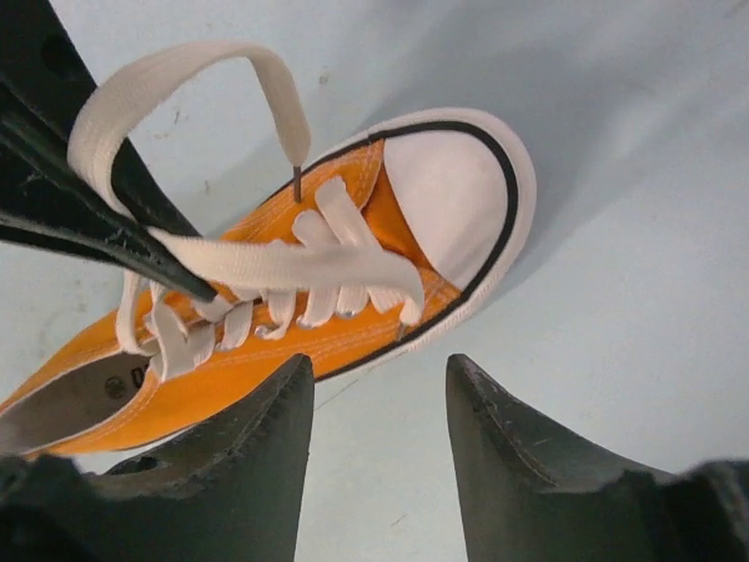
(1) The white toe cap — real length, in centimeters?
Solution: 5.2
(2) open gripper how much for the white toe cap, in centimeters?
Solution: 3.7
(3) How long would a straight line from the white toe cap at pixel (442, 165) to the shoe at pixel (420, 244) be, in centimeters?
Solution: 2.9
